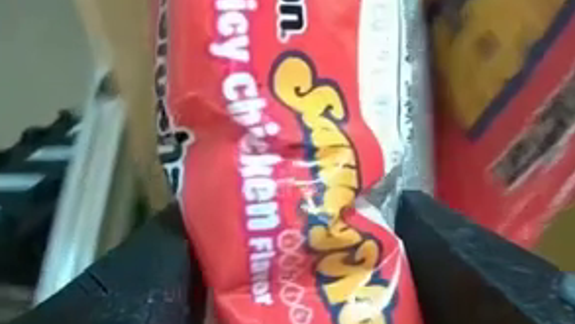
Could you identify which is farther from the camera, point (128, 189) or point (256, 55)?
point (128, 189)

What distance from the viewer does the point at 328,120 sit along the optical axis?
8.1 cm

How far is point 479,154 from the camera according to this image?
109 millimetres

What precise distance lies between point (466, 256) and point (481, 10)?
0.041 m

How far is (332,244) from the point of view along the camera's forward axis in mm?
80

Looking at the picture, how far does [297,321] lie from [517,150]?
0.049 metres

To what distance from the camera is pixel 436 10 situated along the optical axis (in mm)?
107

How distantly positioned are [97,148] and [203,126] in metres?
0.129

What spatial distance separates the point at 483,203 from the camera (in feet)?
0.367

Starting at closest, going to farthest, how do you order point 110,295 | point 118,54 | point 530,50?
point 110,295 → point 530,50 → point 118,54

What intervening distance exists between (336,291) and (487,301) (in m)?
0.018

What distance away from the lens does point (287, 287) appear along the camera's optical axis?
0.263ft

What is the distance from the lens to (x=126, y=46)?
0.183 meters

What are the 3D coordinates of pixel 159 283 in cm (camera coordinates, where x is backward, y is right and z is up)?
(-7.3, -1.5, -1.4)

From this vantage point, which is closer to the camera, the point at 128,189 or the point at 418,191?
the point at 418,191

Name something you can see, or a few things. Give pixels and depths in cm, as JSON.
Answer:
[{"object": "red Spicy Chicken packet", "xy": [301, 258], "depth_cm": 8.0}]

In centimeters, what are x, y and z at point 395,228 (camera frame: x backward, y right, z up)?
(-10.3, 1.7, -1.1)

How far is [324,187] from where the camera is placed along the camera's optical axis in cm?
8.0
